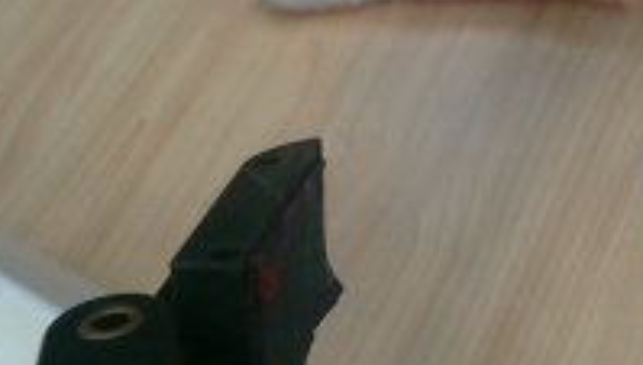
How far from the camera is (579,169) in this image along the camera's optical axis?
28.6 cm

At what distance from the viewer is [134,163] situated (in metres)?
0.356

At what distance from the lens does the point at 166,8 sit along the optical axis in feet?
1.280

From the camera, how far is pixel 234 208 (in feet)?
0.281

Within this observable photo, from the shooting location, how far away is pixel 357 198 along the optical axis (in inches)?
12.27

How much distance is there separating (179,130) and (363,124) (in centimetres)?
9.3

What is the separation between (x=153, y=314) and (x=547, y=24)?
0.287 metres

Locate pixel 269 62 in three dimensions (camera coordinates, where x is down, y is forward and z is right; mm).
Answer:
(-60, 355, -24)

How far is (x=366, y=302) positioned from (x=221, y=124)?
117mm

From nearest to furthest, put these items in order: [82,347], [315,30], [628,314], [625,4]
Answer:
1. [82,347]
2. [628,314]
3. [625,4]
4. [315,30]

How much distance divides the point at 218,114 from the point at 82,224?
0.267 ft

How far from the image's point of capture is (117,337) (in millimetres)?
71

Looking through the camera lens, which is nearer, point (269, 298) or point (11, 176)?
point (269, 298)

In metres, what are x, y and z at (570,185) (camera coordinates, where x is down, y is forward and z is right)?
(0.001, 0.284, 0.105)

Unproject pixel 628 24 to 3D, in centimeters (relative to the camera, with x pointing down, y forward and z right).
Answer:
(-7.3, 30.5, 14.2)

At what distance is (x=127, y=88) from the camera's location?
37.6 centimetres

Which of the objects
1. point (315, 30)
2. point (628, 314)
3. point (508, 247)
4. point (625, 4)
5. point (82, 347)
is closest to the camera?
point (82, 347)

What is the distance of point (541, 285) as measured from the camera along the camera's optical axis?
0.272m

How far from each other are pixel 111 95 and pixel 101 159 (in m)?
0.037

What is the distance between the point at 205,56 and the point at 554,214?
0.637 ft

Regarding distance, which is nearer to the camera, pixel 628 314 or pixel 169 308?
pixel 169 308

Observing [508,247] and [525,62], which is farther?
[525,62]

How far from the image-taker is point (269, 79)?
0.352m
